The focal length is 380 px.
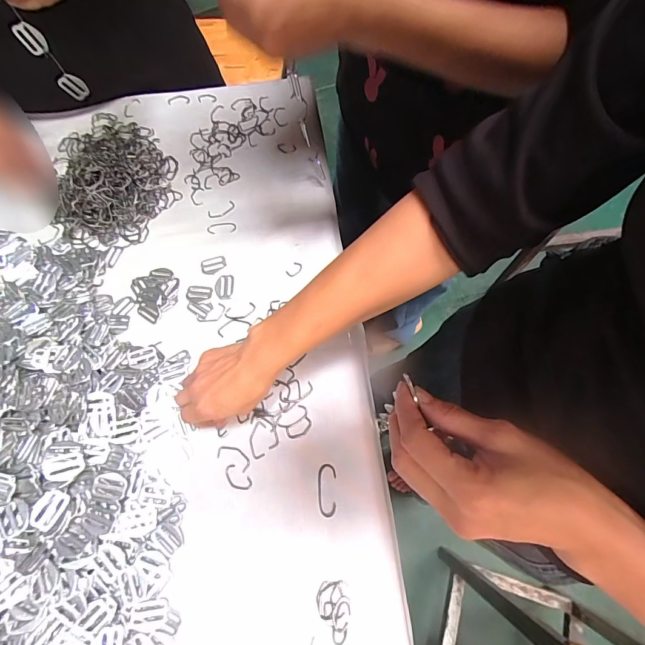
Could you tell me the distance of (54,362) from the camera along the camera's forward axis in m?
0.41

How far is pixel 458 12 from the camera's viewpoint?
0.28m

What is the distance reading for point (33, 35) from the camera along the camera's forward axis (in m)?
0.43

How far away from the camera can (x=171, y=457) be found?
1.336 ft

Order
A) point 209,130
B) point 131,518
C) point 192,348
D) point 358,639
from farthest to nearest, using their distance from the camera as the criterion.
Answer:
point 209,130 → point 192,348 → point 131,518 → point 358,639

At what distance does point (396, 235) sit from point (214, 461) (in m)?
0.30

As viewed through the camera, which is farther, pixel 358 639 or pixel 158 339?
pixel 158 339

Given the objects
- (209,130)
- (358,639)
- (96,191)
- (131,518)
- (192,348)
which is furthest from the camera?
(209,130)

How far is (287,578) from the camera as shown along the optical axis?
0.36 meters

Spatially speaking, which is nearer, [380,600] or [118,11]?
[380,600]

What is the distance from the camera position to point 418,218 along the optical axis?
28.1 centimetres

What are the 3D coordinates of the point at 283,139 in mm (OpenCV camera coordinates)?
(-60, -278, 573)

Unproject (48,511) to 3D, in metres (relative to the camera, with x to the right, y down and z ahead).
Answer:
(-0.258, 0.178, 0.354)

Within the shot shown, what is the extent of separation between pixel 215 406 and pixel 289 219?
280 mm

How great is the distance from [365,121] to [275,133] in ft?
0.50

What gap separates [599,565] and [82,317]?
521 millimetres

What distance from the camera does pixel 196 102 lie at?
61.2 cm

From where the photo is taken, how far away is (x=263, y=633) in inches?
13.82

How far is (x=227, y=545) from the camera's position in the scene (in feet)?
1.24

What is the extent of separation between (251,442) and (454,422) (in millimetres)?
254

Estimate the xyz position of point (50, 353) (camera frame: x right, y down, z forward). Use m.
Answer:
(-0.303, 0.035, 0.419)

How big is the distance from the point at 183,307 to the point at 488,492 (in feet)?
1.30

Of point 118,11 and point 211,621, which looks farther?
point 118,11
